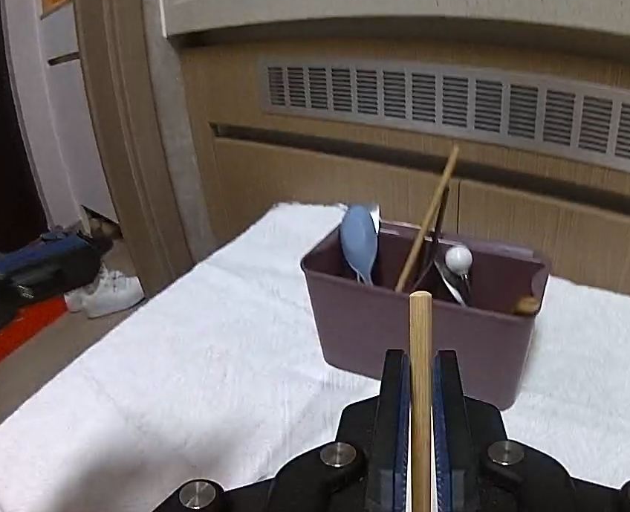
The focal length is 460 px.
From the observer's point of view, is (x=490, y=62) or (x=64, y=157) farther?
(x=64, y=157)

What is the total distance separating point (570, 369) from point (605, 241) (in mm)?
152

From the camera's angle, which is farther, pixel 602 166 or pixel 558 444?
pixel 602 166

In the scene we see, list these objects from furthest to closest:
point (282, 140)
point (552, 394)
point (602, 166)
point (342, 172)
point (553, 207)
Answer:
point (282, 140) > point (342, 172) > point (553, 207) > point (602, 166) > point (552, 394)

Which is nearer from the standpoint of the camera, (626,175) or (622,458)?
(622,458)

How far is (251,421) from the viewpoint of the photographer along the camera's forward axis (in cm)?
37.5

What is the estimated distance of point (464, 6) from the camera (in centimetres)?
36.9

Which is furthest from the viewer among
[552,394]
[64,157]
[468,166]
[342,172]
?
[64,157]

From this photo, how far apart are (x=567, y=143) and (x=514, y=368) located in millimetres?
235

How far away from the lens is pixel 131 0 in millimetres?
596

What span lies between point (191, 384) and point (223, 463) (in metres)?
0.100

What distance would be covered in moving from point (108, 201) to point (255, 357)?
1.516 m

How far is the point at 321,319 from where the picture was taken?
39.0cm

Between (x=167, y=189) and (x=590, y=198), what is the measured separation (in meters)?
0.666

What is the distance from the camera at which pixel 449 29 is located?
413 millimetres

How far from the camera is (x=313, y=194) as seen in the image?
666 mm

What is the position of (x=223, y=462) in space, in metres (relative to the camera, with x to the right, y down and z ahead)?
(-0.081, 0.165, 0.342)

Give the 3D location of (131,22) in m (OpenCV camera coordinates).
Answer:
(-0.307, -0.353, 0.613)

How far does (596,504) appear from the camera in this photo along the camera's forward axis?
0.056 meters

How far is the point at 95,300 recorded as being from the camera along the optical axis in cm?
137.0

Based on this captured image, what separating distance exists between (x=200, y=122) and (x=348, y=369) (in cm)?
53.8

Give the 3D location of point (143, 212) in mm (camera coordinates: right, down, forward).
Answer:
(-306, -72, 769)

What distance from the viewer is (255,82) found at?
63.0cm
